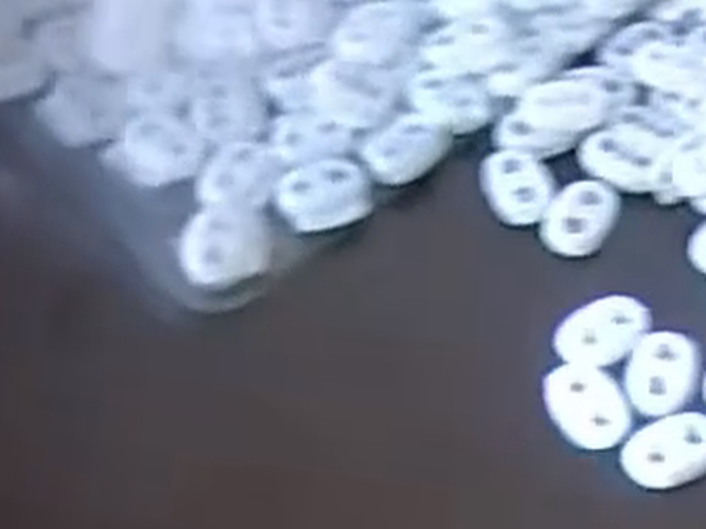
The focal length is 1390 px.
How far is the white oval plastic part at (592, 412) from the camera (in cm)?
32.5
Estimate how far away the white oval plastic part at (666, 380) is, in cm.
32.7
